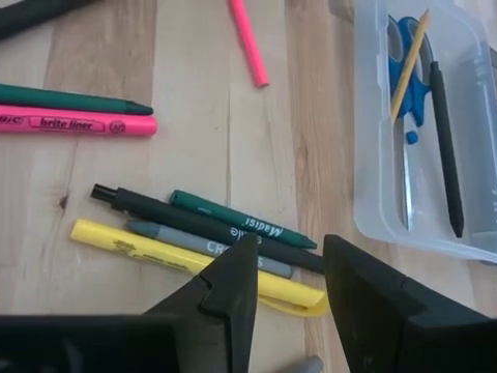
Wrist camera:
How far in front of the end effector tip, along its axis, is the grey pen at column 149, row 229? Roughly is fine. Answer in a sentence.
The remaining forward travel before the fingers are even with the grey pen at column 149, row 229 is 4 centimetres.
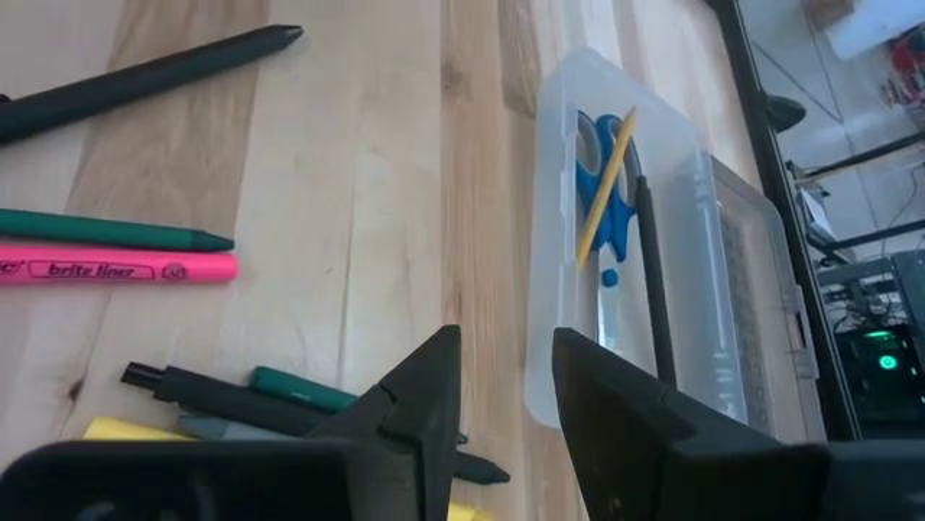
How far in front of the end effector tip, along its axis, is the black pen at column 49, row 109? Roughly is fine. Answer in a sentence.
The remaining forward travel before the fingers are even with the black pen at column 49, row 109 is 5 centimetres.
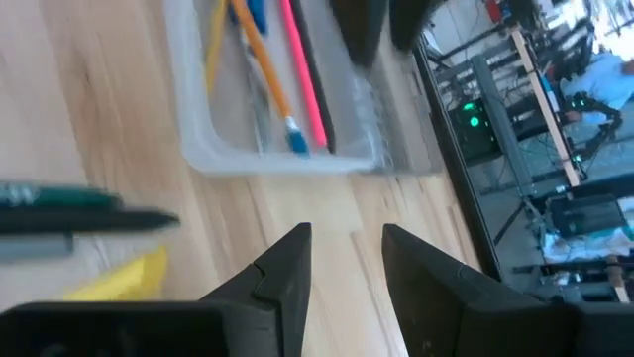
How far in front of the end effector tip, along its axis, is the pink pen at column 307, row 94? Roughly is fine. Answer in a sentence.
The remaining forward travel before the fingers are even with the pink pen at column 307, row 94 is 15 centimetres.
